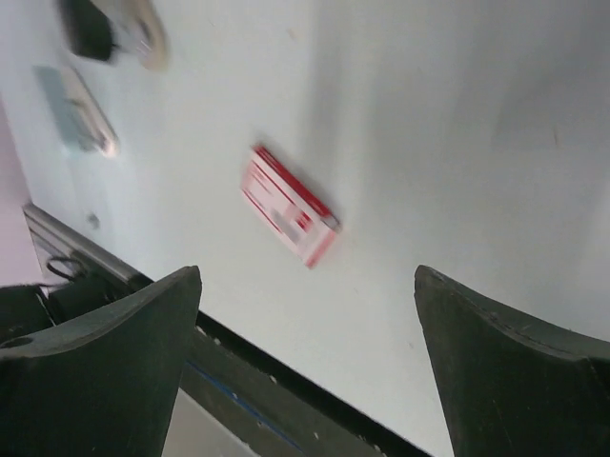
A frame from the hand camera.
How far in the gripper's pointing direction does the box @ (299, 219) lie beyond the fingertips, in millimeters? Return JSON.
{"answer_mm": 69}
